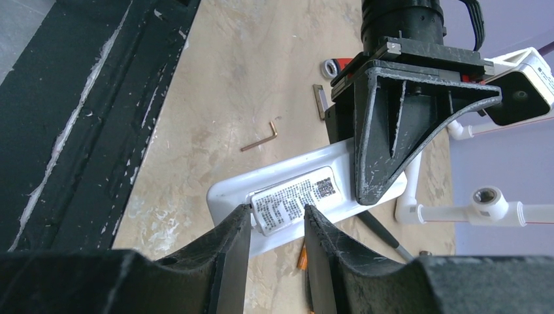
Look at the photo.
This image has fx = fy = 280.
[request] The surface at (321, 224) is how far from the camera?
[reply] about 109 mm
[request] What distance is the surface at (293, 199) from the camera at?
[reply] about 165 mm
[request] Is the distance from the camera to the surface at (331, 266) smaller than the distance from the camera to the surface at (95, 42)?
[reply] yes
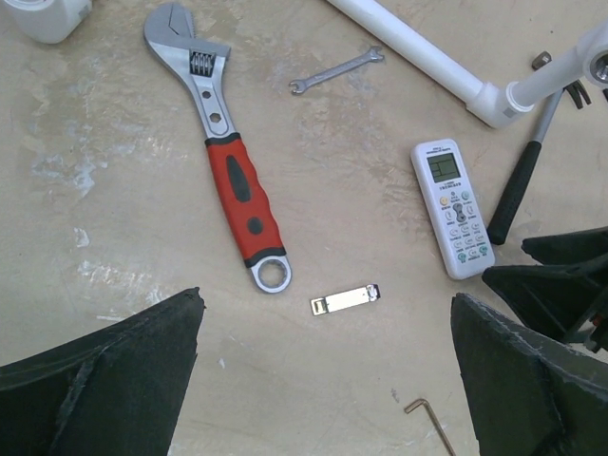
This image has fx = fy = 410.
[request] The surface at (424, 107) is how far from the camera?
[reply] about 405 mm
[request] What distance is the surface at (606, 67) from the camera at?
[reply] about 268 mm
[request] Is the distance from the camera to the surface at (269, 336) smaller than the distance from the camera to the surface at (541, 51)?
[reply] yes
